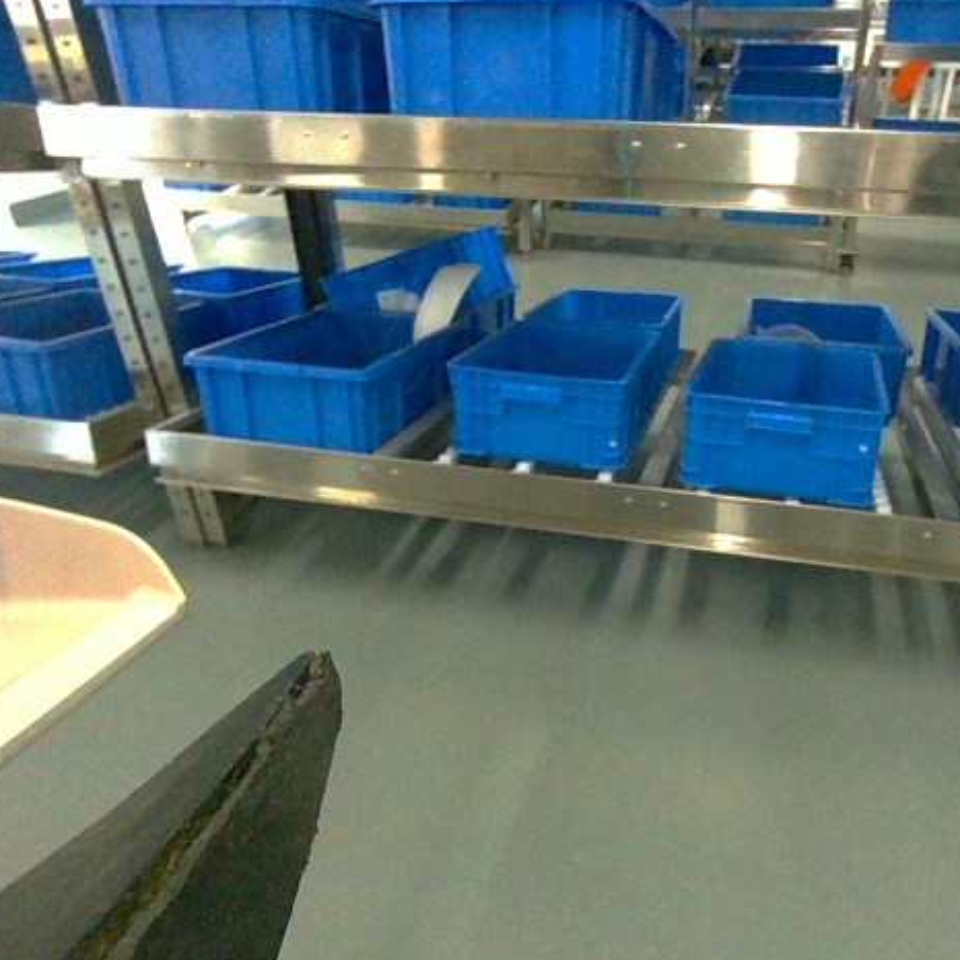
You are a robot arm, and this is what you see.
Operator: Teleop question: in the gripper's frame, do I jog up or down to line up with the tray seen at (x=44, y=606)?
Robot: Down
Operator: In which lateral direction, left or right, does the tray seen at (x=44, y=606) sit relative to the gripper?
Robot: Left
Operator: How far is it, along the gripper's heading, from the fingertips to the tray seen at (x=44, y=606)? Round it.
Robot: 17 cm
